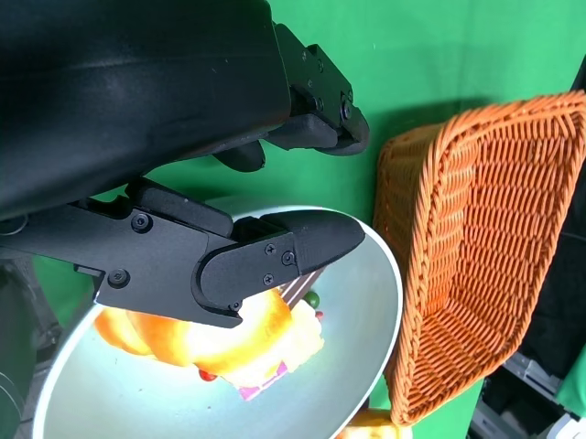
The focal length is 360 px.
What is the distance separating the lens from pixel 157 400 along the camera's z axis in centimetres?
23.4

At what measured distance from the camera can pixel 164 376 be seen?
239 millimetres

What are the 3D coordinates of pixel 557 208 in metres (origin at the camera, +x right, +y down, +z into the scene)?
(0.237, -0.011, 0.325)

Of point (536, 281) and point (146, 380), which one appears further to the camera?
point (536, 281)

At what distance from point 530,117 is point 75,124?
27.2cm

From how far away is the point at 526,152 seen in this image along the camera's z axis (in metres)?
0.327

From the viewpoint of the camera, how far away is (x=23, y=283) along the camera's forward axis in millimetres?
201

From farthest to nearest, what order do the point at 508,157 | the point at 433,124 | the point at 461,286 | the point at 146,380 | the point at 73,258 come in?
the point at 461,286 > the point at 508,157 > the point at 433,124 > the point at 146,380 > the point at 73,258

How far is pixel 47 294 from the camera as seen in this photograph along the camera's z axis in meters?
0.211

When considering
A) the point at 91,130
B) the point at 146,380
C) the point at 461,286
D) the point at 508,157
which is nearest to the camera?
the point at 91,130

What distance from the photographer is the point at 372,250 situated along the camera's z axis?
218mm

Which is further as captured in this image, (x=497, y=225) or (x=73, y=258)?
(x=497, y=225)

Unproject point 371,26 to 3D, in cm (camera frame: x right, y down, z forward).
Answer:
(5.1, -13.6, 25.1)

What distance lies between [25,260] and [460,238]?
1.245 feet

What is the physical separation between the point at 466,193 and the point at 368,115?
0.520ft

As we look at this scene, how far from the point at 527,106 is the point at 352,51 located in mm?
123

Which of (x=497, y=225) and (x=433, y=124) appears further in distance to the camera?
(x=497, y=225)

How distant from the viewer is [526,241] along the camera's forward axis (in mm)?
351

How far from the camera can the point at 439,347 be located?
38.9cm

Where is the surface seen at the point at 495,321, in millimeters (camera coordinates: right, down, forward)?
(219, 112, 395)

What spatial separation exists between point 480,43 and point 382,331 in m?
0.259

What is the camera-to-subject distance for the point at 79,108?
0.197 feet

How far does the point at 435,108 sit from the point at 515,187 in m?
0.116
